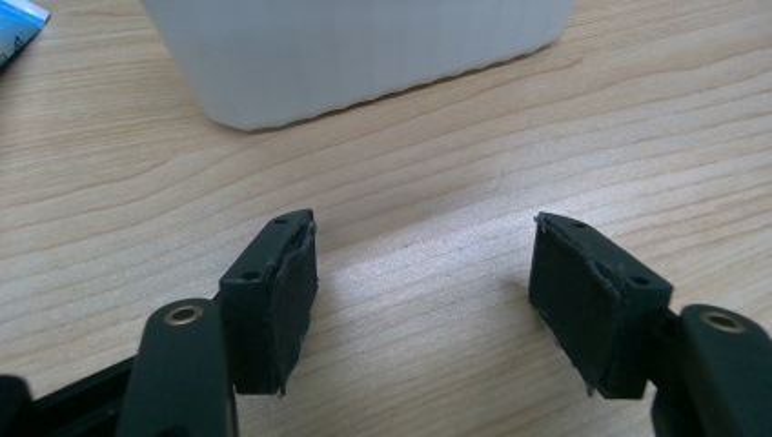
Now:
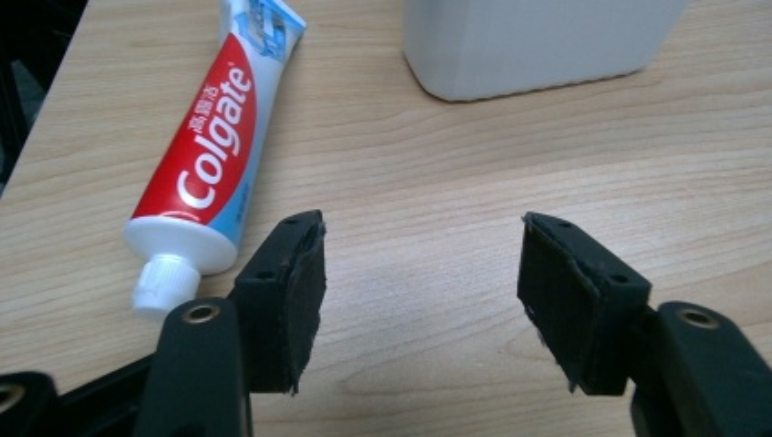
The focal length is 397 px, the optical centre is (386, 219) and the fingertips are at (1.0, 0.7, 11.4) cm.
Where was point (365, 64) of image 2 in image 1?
[128, 77]
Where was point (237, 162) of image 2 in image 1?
out of view
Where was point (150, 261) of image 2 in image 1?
out of view
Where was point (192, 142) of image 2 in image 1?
out of view
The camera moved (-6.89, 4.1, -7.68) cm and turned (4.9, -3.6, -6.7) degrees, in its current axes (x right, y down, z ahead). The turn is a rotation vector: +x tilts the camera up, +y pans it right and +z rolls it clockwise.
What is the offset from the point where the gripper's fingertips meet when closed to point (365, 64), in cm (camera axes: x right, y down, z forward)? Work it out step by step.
In image 1: (128, 77)
Lens distortion: small
Without the rotation = (128, 77) rotated by (-4.9, 3.6, 6.7) degrees = (184, 93)
Shift in x = 184 − 365 = -181 px
Pixels from centre = 184 − 386 = -202 px
Depth = (focal length × move right − pixels from centre × move ahead) / shift = (397 × (-6.89) − (-202) × (-7.68)) / (-181) = (-2735.33 − 1551.36) / (-181) = -4286.69 / (-181) = 23.7 cm
Right of the camera = (x − centre x) × depth / focal length = (365 − 386) × 23.7 / 397 = -1.3 cm
Down from the camera = (y − centre y) × depth / focal length = (64 − 219) × 23.7 / 397 = -9.3 cm
Offset = (right, down, depth) − fingertips = (-1.3, -9.3, 23.7) − (1.0, 0.7, 11.4) = (-2.3, -10.0, 12.3) cm
Between the fingers? no
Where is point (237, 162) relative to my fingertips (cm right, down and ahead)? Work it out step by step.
In image 1: out of view, so can't triangulate
Depth ≈ 14.8 cm
Right of the camera = (x − centre x) × depth / focal length = (237 − 386) × 14.8 / 397 = -5.6 cm
Down from the camera = (y − centre y) × depth / focal length = (162 − 219) × 14.8 / 397 = -2.1 cm
Offset = (right, down, depth) − fingertips = (-5.6, -2.1, 14.8) − (1.0, 0.7, 11.4) = (-6.6, -2.8, 3.4) cm
Between the fingers? no
